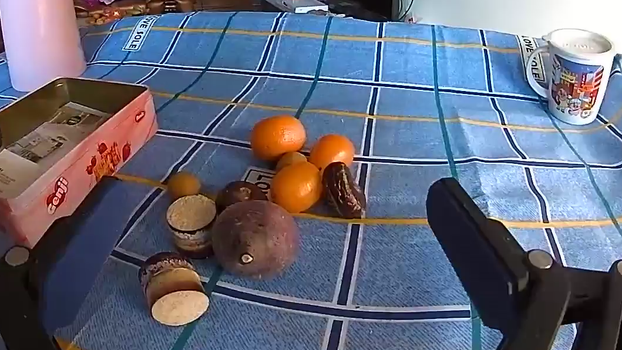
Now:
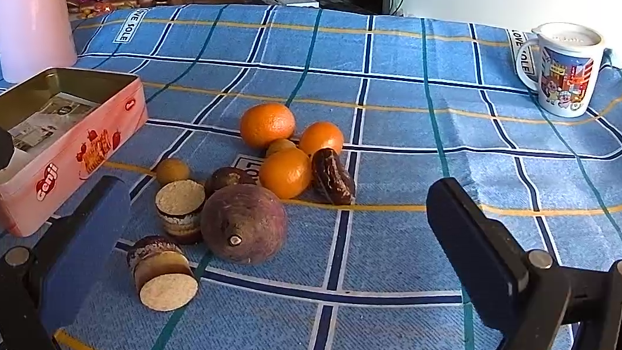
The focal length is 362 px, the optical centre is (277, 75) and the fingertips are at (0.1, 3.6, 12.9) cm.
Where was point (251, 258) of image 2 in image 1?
[262, 273]
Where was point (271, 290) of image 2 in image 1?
[281, 305]
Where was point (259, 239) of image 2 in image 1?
[270, 256]
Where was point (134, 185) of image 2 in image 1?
[144, 197]
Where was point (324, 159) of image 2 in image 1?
[335, 173]
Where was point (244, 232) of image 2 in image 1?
[256, 250]
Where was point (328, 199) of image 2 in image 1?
[338, 213]
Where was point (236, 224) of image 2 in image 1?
[247, 242]
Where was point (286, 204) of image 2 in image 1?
[297, 218]
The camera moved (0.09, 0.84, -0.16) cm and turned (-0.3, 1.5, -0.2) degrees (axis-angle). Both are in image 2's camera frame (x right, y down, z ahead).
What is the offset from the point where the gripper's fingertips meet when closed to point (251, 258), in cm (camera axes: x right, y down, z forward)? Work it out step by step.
Match in image 1: (262, 273)
Lens distortion: too large to triangulate
Estimated depth ≈ 18.0 cm
Right of the camera ≈ -1.4 cm
Down from the camera ≈ 10.0 cm
Offset = (right, down, depth) - fingertips = (-1.4, 10.0, 18.0) - (0.1, 3.6, 12.9) = (-1.5, 6.4, 5.1) cm
If I closed now, would that point be between the fingertips? no
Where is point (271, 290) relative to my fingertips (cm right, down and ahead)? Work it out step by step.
Match in image 1: (281, 305)
Lens distortion: too large to triangulate
Estimated depth ≈ 17.7 cm
Right of the camera ≈ -0.3 cm
Down from the camera ≈ 12.1 cm
Offset = (right, down, depth) - fingertips = (-0.3, 12.1, 17.7) - (0.1, 3.6, 12.9) = (-0.4, 8.5, 4.8) cm
If I closed now, would that point be between the fingertips? no
